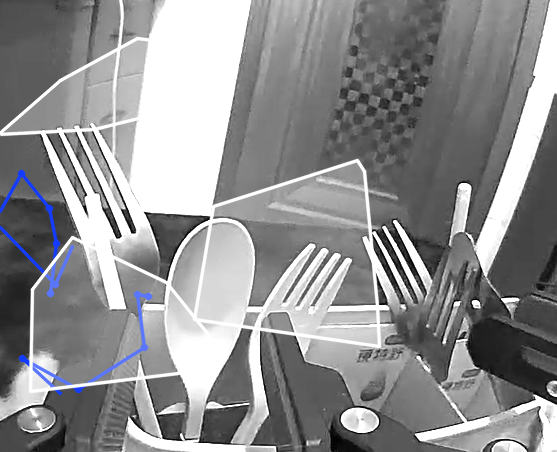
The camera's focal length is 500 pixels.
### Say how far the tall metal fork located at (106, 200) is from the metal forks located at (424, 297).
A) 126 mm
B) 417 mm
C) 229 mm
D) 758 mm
A

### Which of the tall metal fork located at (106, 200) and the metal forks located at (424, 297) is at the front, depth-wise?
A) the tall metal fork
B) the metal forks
A

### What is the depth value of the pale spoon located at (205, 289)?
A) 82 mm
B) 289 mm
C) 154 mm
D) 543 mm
C

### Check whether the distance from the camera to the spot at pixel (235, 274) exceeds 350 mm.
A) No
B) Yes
A

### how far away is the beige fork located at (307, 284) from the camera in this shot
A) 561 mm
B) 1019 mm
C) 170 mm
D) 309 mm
C

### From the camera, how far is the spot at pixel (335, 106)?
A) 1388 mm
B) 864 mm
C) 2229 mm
A

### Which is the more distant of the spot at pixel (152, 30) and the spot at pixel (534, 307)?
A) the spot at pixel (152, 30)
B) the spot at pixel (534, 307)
A

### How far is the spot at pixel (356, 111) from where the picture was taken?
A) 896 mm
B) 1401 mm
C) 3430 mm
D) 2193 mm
B

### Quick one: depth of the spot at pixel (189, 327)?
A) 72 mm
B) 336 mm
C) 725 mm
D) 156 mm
D

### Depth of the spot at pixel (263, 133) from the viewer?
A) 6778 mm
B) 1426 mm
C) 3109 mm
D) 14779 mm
B

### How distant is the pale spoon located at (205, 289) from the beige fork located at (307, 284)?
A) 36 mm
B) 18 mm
A

